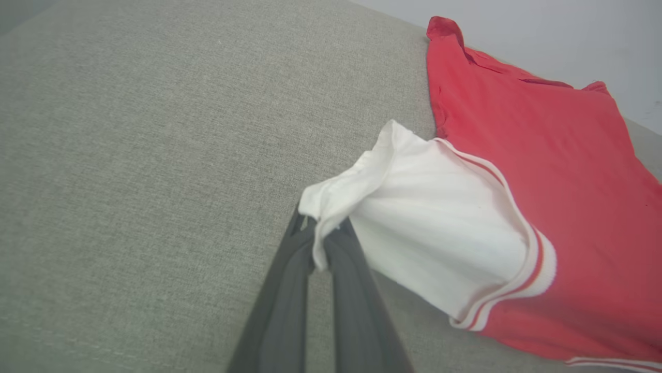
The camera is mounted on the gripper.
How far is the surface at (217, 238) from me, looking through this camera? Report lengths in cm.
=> 15.7 centimeters
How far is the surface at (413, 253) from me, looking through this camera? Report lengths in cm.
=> 11.3 centimeters
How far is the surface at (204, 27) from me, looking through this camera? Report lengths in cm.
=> 25.6 centimeters
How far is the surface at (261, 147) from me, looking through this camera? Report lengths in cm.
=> 19.2 centimeters
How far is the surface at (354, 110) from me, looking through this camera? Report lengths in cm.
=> 23.2 centimeters
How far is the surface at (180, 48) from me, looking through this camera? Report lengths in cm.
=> 23.0 centimeters
